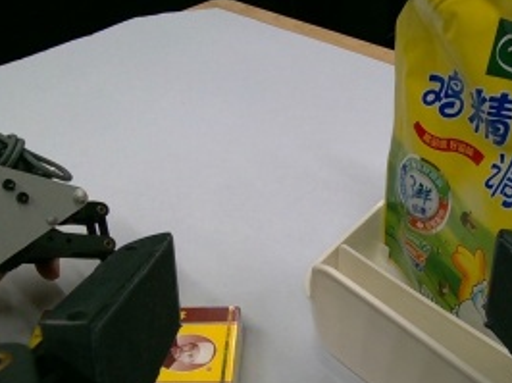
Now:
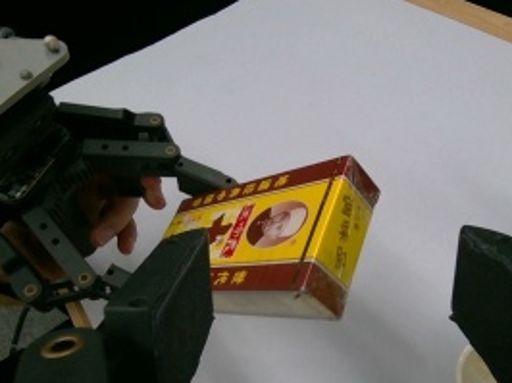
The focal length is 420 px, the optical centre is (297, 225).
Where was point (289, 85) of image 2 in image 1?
[162, 90]
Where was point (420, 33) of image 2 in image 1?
[285, 48]
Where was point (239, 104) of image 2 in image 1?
[110, 107]
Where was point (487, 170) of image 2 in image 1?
[345, 146]
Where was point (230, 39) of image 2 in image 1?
[104, 55]
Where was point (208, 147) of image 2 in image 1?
[75, 143]
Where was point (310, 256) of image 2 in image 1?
moved
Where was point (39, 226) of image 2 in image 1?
moved
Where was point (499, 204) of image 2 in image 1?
[355, 171]
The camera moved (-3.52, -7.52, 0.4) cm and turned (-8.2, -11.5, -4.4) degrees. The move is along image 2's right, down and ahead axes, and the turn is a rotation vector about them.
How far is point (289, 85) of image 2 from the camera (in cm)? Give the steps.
Same point in image 1: (162, 90)
Lens distortion: small
Without the rotation = (162, 90) rotated by (8.2, 11.5, 4.4) degrees = (258, 20)
Disparity in y = 20 − 85 = -65 px
Pixels from centre = 20 − 225 = -205 px
Depth = (focal length × move down − pixels from centre × move ahead) ÷ disparity = (420 × (-7.52) − (-205) × 0.4) ÷ (-65) = (-3158.4 − (-82)) ÷ (-65) = -3076.4 ÷ (-65) = 47.3 cm
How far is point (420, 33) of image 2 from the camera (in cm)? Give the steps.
Same point in image 1: (285, 48)
Lens distortion: small
Without the rotation = (285, 48) rotated by (8.2, 11.5, 4.4) degrees = (390, -29)
Disparity in y = -29 − 33 = -62 px
Pixels from centre = -29 − 225 = -254 px
Depth = (focal length × move down − pixels from centre × move ahead) ÷ disparity = (420 × (-7.52) − (-254) × 0.4) ÷ (-62) = (-3158.4 − (-101.6)) ÷ (-62) = -3056.8 ÷ (-62) = 49.3 cm
